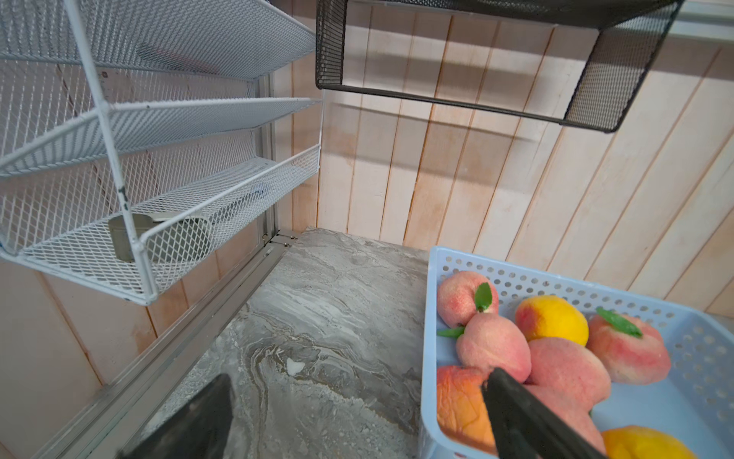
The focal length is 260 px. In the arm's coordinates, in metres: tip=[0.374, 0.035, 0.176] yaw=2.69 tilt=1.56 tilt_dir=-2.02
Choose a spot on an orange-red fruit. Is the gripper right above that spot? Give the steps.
Orange-red fruit: at (455, 300)
Spot straight below the gripper: below the picture
Offset right in the picture ≈ 0.126 m
Offset up in the picture ≈ 0.181 m
Picture right, in the arm's axes = (cos(yaw), sin(yaw)) = (cos(2.69), sin(2.69)) = (-0.900, 0.436)
Picture up, in the arm's axes = (-sin(yaw), cos(yaw)) = (-0.436, -0.900)
Move = offset right · picture right + offset up · picture up = 0.126 · (-0.900, 0.436) + 0.181 · (-0.436, -0.900) = (-0.192, -0.108) m
Target = tip + move = (0.374, 0.035) + (-0.192, -0.108) = (0.182, -0.073) m
Distance to move = √((-0.192)² + (-0.108)²) = 0.220 m
Lined up (within 0.02 m)? 0.220 ≥ 0.02, so no
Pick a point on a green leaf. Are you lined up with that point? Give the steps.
Green leaf: at (623, 326)
Spot straight below the gripper: below the picture
Offset right in the picture ≈ 0.308 m
Offset up in the picture ≈ 0.151 m
Picture right, in the arm's axes = (cos(yaw), sin(yaw)) = (cos(2.69), sin(2.69)) = (-0.900, 0.436)
Picture up, in the arm's axes = (-sin(yaw), cos(yaw)) = (-0.436, -0.900)
Move = offset right · picture right + offset up · picture up = 0.308 · (-0.900, 0.436) + 0.151 · (-0.436, -0.900) = (-0.343, -0.002) m
Target = tip + move = (0.374, 0.035) + (-0.343, -0.002) = (0.031, 0.033) m
Distance to move = √((-0.343)² + (-0.002)²) = 0.343 m
Lined up (within 0.02 m)? 0.343 ≥ 0.02, so no
